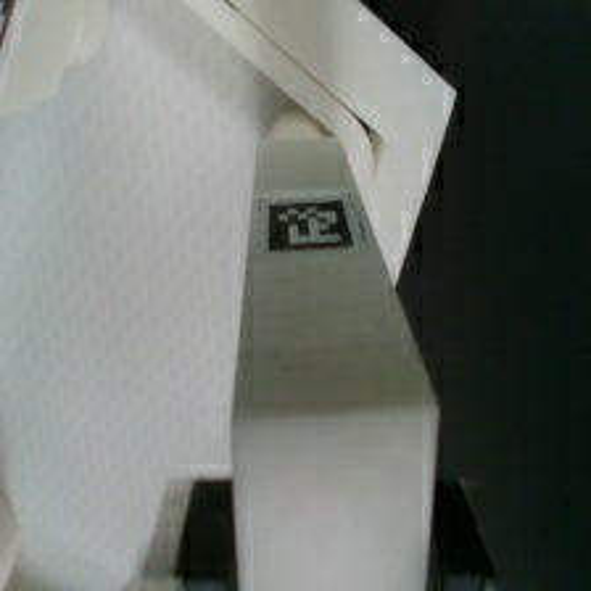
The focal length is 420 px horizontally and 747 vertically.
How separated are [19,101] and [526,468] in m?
0.247

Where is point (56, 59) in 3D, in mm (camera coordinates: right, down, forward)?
(-82, -44, 142)

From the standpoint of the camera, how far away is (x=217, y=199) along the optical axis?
0.192m

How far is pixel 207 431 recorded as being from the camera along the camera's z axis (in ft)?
0.705

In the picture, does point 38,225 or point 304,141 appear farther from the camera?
point 38,225

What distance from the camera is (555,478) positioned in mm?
229

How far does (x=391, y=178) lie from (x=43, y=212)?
0.508 ft

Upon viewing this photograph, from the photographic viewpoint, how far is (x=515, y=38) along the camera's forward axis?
18.3 cm

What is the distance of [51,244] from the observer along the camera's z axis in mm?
193

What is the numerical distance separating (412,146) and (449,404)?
91 mm

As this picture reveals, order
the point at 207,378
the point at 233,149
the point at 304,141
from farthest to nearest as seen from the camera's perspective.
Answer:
the point at 207,378, the point at 233,149, the point at 304,141

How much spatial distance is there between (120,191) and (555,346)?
217 mm

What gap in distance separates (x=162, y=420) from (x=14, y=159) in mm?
94

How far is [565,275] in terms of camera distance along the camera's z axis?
0.206 meters

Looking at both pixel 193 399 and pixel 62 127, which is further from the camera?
pixel 193 399

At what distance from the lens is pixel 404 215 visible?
0.169m

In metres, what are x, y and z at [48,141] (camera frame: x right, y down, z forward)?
(-0.110, -0.037, 0.183)

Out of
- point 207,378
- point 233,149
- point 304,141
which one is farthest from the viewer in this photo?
point 207,378

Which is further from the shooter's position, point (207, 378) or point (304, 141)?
point (207, 378)

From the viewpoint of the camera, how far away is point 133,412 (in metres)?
0.211

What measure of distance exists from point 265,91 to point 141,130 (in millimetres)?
56

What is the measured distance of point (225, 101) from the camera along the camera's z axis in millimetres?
183

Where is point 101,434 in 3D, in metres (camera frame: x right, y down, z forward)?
(-0.101, 0.041, 0.213)
